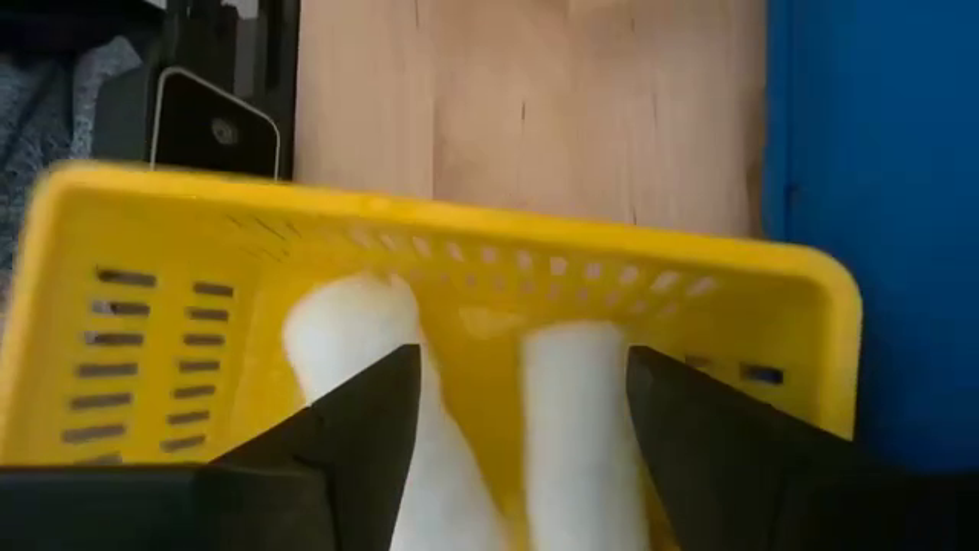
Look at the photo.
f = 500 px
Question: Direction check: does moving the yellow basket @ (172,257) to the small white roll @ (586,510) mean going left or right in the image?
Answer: right

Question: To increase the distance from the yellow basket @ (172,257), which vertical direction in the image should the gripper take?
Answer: down

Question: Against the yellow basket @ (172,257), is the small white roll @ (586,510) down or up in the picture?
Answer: down

